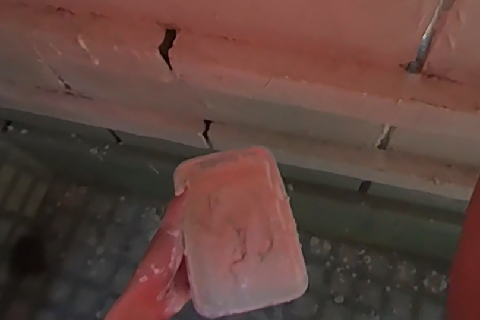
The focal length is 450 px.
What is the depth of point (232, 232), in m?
0.46
